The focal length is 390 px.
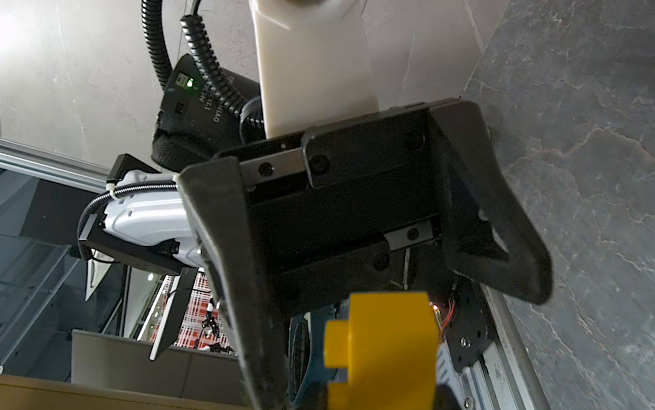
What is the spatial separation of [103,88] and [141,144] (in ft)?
0.35

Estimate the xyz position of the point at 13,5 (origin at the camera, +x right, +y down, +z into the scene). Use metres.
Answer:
(-0.466, -0.285, 0.656)

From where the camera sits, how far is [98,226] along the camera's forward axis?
0.42m

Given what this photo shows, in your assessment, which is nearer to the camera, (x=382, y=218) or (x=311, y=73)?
(x=311, y=73)

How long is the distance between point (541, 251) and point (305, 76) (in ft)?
0.32

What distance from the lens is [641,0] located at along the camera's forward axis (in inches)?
11.25

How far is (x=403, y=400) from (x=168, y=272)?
1.381ft

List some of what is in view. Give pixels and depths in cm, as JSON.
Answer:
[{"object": "yellow lego brick", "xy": [379, 371], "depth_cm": 9.0}]

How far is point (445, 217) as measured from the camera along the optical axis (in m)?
0.16

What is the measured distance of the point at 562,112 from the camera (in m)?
0.35

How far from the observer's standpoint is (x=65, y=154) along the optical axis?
81.8 centimetres

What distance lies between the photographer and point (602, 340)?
0.26 m

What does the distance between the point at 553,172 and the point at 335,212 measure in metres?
0.28

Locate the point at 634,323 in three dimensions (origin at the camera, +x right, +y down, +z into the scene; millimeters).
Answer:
(206, 74, 240)

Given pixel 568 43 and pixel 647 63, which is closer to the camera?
pixel 647 63

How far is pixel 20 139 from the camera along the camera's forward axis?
0.81 metres

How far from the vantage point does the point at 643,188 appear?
25.2 cm

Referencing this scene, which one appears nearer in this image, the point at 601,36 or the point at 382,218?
the point at 382,218
